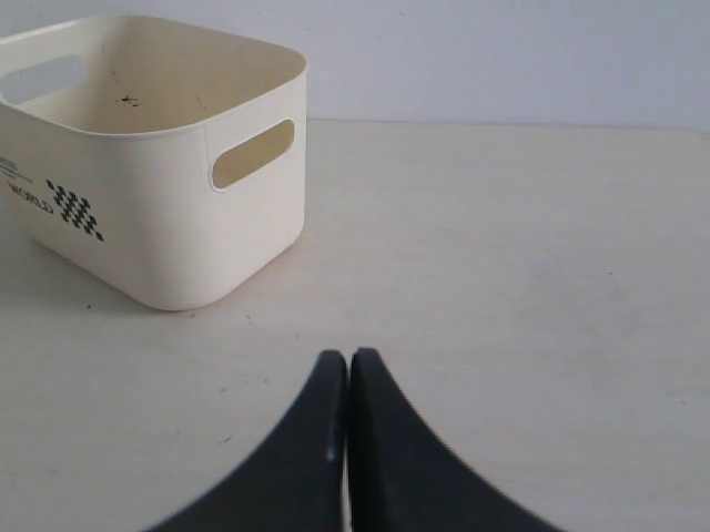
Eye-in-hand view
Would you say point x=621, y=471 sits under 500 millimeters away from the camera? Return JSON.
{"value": true}

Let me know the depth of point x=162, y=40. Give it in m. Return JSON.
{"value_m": 0.502}

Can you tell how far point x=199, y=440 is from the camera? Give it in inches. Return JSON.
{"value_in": 11.7}

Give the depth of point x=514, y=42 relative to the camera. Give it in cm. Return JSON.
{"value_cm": 59.2}

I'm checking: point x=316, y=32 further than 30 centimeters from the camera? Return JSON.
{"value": true}

